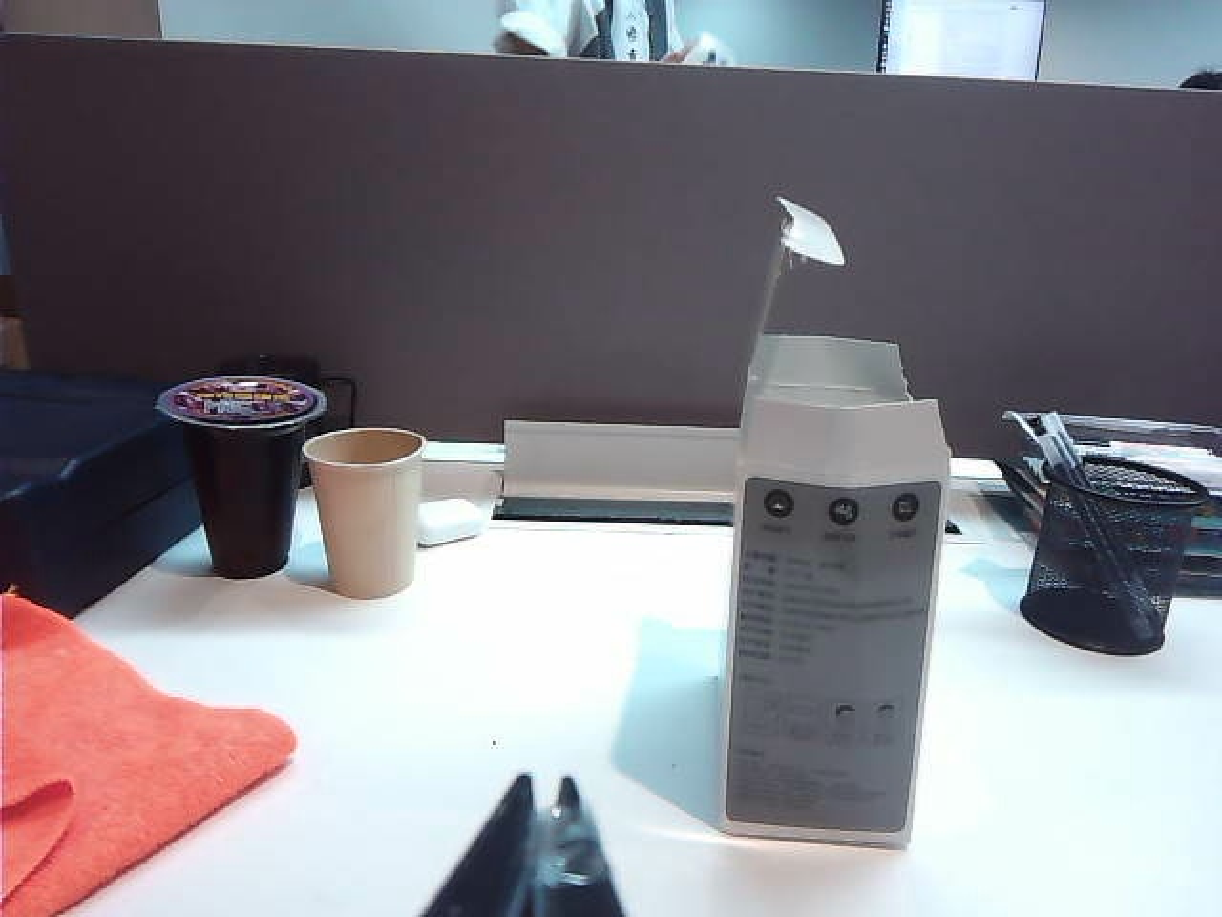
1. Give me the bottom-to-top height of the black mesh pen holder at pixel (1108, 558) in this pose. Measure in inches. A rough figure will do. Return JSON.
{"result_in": 4}
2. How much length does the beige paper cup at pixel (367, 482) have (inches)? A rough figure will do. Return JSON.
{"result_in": 4}
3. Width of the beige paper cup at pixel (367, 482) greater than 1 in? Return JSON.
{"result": true}
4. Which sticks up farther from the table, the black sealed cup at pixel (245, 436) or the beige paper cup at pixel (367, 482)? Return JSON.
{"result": "black sealed cup"}
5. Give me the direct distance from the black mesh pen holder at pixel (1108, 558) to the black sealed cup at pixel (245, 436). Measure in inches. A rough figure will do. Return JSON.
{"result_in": 20}
